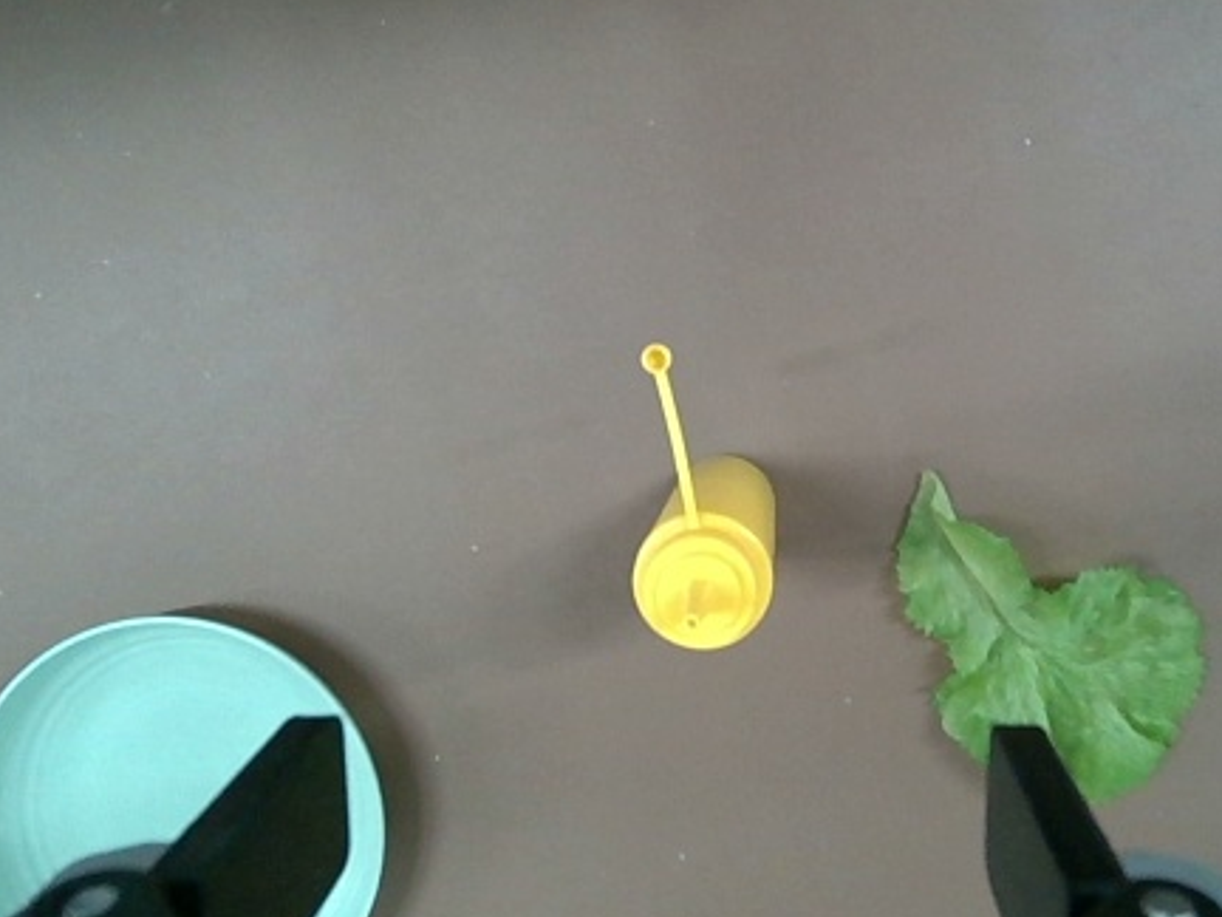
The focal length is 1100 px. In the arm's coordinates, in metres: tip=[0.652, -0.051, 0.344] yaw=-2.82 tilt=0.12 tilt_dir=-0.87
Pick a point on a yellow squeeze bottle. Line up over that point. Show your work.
Yellow squeeze bottle: at (702, 558)
Going straight down, the gripper lands at: (740, 513)
Error right in the image ≈ -0.011 m
Error up in the image ≈ -0.010 m
Image right, in the arm's axes = (cos(yaw), sin(yaw)) = (cos(-2.82), sin(-2.82)) = (-0.949, -0.316)
Image up, in the arm's axes = (-sin(yaw), cos(yaw)) = (0.316, -0.949)
Move = error right × image right + error up × image up = -0.011 × (-0.949, -0.316) + (-0.010) × (0.316, -0.949) = (0.007, 0.013) m
New position = tip + move = (0.652, -0.051) + (0.007, 0.013) = (0.659, -0.038) m
Distance to move = √(0.007² + 0.013²) = 0.015 m
Lined up before the move (within 0.02 m)? 0.015 < 0.02, so yes
